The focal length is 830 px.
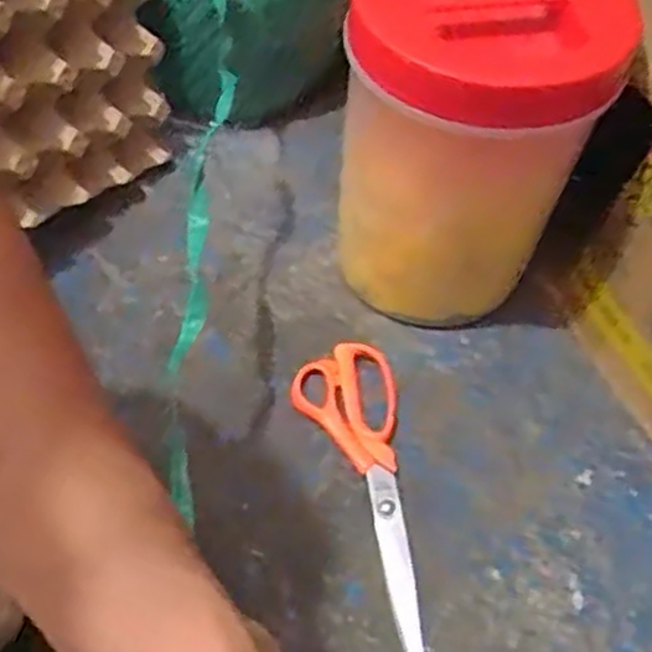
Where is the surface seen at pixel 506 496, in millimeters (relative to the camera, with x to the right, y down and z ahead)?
(116, 110, 556)

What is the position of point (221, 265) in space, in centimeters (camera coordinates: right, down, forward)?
(-8.5, -4.9, 66.8)

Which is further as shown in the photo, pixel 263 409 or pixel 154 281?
pixel 154 281

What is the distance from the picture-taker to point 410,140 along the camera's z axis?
0.49 m

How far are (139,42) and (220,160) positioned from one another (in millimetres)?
129

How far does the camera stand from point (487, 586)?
52.0cm

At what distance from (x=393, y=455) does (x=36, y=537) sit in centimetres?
33.2

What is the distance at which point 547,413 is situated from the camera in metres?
0.60

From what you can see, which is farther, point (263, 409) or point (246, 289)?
point (246, 289)

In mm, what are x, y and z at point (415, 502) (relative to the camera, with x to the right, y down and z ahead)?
(57, 113, 546)

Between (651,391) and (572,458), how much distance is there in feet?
0.24

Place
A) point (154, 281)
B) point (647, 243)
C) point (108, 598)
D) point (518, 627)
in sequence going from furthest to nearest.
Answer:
point (154, 281), point (647, 243), point (518, 627), point (108, 598)

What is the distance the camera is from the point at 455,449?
1.871 feet

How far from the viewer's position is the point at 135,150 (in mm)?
671

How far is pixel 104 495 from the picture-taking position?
26.5cm

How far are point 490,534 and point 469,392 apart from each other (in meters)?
0.10

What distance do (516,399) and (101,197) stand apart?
0.36 meters

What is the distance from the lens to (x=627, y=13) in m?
0.48

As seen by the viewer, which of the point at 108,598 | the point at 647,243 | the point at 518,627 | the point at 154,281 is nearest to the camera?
the point at 108,598

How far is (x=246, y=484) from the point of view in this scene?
555mm

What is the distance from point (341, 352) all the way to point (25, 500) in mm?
363

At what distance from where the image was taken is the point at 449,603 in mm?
512
